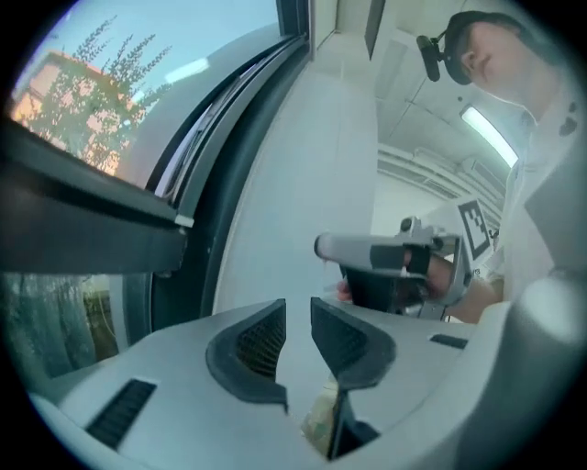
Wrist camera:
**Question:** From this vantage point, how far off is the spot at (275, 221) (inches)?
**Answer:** 8.8 inches

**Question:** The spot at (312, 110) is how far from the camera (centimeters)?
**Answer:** 25.2 centimeters

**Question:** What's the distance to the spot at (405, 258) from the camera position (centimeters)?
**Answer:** 9.3 centimeters

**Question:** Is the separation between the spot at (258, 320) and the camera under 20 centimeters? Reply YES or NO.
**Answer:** YES

